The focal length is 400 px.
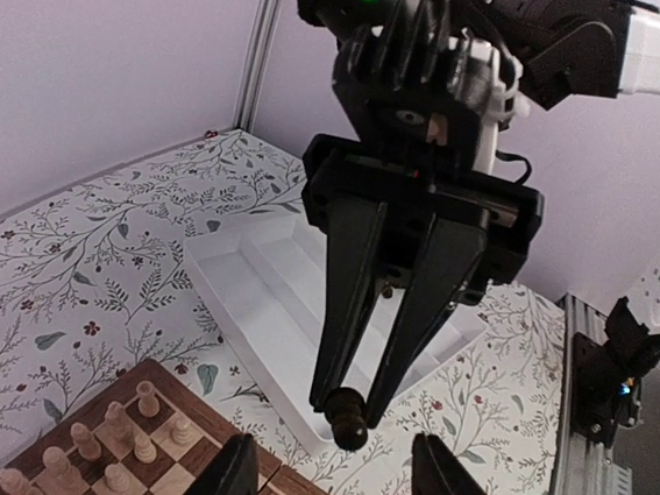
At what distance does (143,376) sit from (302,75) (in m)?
0.61

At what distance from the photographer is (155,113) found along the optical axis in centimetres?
59.2

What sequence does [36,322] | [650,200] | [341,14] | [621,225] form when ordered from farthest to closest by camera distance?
[621,225] → [650,200] → [36,322] → [341,14]

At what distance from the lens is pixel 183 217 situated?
0.50 meters

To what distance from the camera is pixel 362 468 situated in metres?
0.30

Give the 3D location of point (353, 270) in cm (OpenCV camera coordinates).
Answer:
(0.8, 0.8, 13.8)

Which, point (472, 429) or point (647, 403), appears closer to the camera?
point (472, 429)

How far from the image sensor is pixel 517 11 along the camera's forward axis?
0.565ft

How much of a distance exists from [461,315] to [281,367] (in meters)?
0.23

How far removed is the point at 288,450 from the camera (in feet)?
0.99

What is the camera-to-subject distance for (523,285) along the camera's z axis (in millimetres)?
609

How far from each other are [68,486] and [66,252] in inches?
10.99

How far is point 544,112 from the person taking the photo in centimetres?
53.4

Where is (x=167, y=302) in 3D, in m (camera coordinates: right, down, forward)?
(-0.169, 0.056, 0.386)

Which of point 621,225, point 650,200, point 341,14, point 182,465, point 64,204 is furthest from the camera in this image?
point 621,225

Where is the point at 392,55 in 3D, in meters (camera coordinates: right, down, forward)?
(0.013, -0.040, 0.076)

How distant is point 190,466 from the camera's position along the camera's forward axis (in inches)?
9.63

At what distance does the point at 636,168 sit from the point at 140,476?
73.5 centimetres

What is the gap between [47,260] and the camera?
0.37 meters

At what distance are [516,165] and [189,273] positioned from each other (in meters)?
0.51

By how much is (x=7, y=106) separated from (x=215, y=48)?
383 millimetres

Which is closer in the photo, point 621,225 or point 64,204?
point 64,204

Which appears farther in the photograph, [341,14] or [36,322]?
[36,322]
